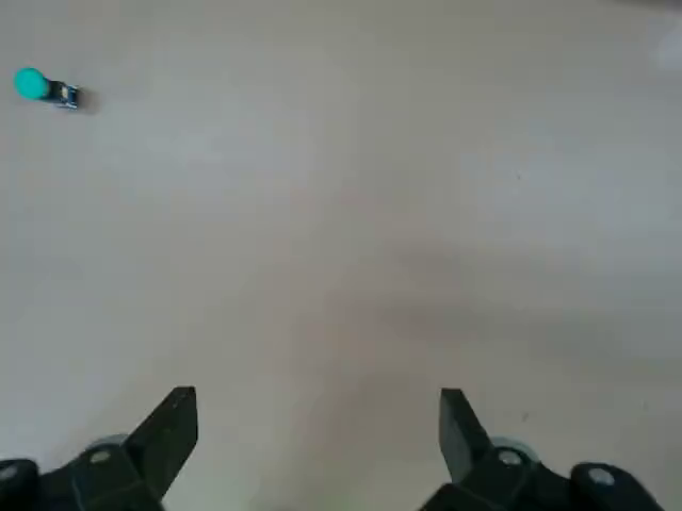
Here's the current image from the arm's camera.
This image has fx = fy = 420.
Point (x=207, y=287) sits 25.3 in from the camera.
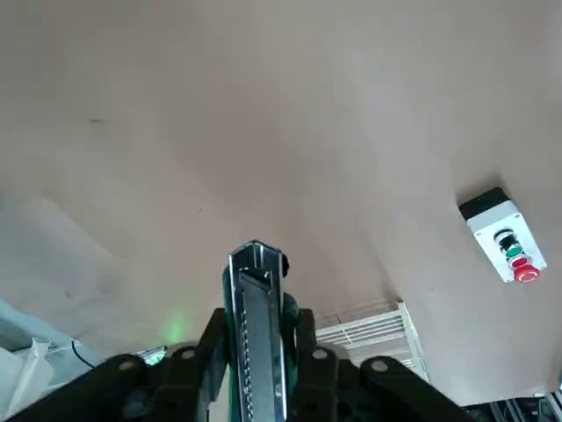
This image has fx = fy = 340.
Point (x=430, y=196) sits 21.8 in from the camera.
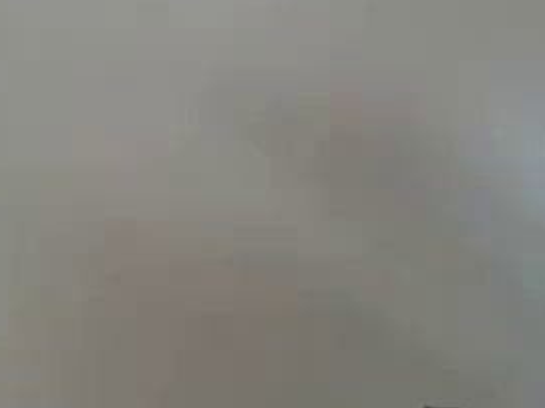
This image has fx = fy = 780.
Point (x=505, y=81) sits 21.1 in from the camera.
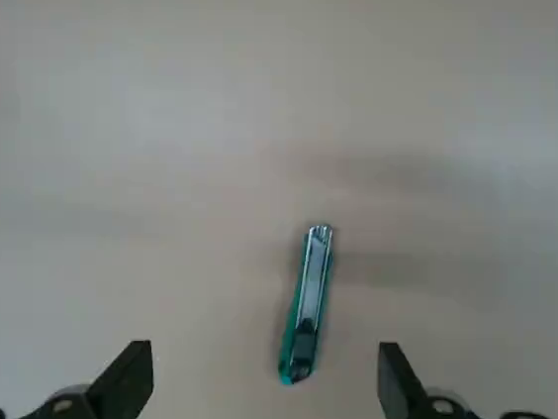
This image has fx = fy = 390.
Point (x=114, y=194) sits 14.9 in from the camera.
